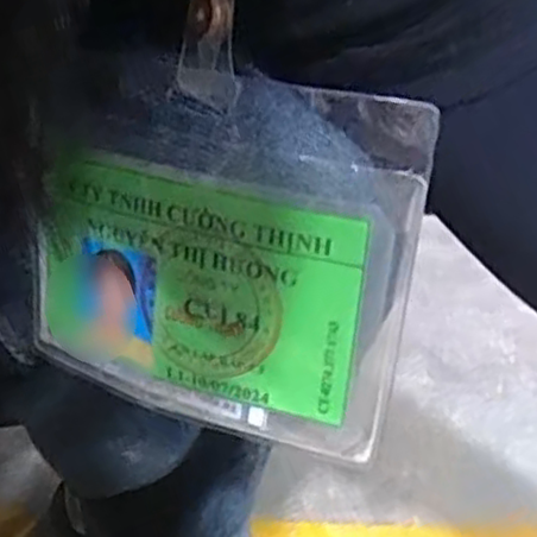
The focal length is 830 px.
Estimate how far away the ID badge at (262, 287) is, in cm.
19.5
